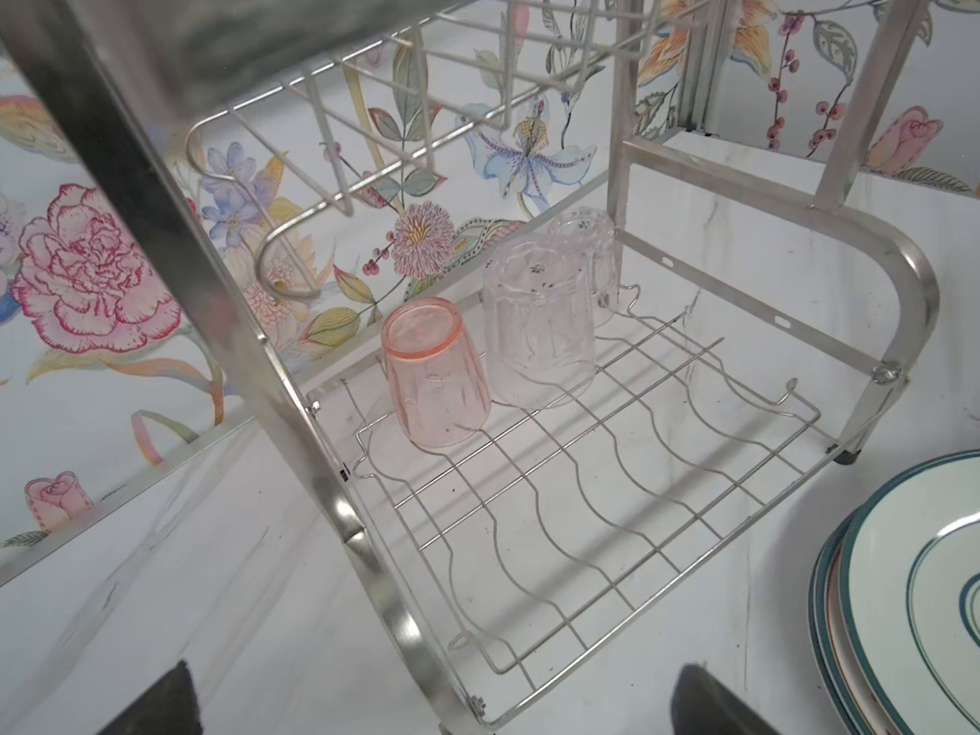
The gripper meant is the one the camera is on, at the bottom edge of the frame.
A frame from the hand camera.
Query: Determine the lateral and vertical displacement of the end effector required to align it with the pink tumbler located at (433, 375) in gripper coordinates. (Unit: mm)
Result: 2 right, then 28 down
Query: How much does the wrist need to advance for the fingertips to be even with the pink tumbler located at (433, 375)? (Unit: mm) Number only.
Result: 229
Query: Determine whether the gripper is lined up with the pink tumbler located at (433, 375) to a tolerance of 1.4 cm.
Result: no
